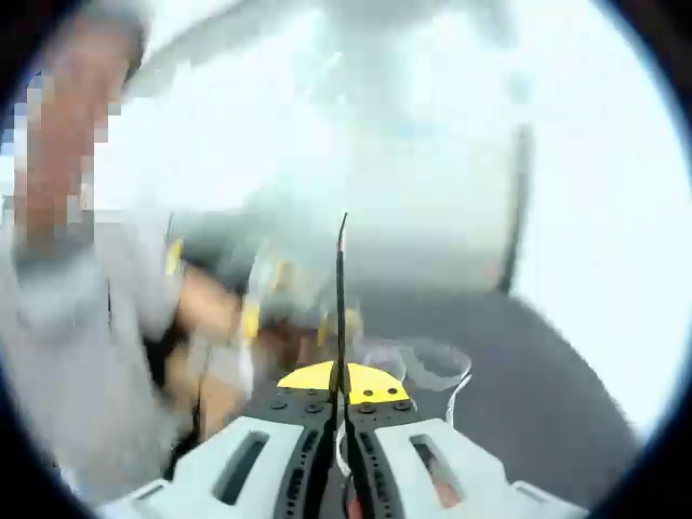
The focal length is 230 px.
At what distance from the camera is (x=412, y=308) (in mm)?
655

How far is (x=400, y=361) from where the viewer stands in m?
0.404

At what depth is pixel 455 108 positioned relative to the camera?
0.648 m

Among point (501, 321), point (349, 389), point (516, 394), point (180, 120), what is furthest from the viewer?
point (180, 120)

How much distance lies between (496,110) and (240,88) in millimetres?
1118

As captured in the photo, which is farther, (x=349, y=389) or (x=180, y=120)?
(x=180, y=120)

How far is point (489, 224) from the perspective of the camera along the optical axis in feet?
2.405

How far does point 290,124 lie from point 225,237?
1.856 feet

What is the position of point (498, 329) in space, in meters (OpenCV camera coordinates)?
(0.409, 0.185, 0.481)

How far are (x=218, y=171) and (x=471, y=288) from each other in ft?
3.918

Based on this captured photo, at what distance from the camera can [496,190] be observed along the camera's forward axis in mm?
698

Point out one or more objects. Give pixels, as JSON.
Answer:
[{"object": "white cable", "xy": [452, 403]}, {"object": "person", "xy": [76, 270]}]

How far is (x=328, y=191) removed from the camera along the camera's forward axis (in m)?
0.819

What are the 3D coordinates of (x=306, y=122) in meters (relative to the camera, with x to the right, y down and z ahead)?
(-0.144, -0.531, 0.771)

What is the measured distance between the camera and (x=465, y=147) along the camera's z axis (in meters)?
0.683

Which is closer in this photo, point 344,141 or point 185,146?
point 344,141

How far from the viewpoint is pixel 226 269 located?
94.9 centimetres

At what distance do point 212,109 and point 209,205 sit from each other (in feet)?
1.641
